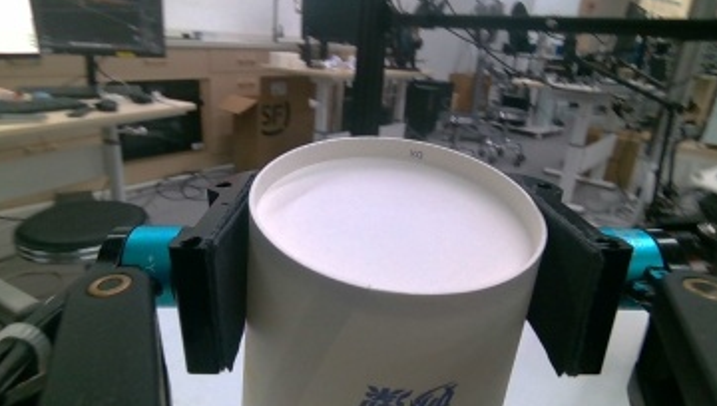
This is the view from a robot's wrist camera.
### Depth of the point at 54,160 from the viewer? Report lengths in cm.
167cm

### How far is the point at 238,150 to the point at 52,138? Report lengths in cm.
113cm

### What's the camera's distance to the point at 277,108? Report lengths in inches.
106in

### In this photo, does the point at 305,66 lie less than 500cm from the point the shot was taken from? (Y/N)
Y

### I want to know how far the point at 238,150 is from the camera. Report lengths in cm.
281cm

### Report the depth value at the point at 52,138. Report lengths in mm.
1825mm

